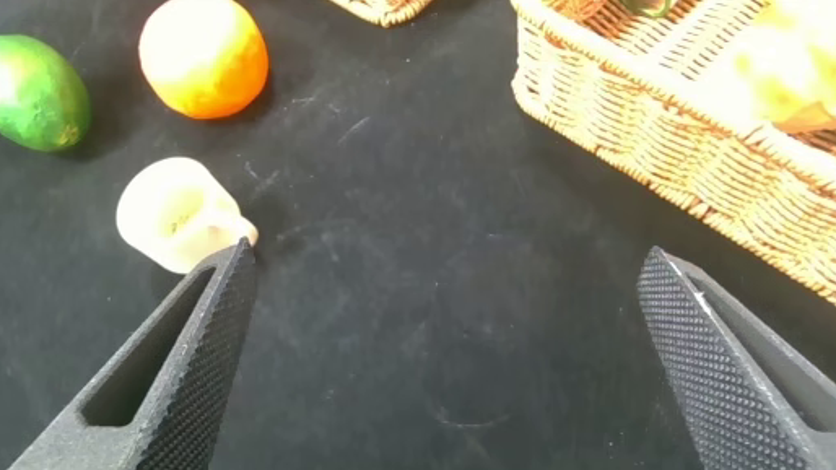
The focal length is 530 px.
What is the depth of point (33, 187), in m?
0.35
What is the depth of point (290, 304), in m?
0.28
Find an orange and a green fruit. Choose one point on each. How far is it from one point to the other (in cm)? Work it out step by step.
Orange: at (204, 47), depth ≈ 29.9 cm
Green fruit: at (23, 85), depth ≈ 31.5 cm
Difference across the image ≈ 11.7 cm
Depth difference = 31.5 − 29.9 = 1.6 cm
Total distance = √(difference across the image² + depth difference²) = √(11.7² + 1.6²) = 11.8 cm
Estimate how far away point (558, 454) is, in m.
0.23
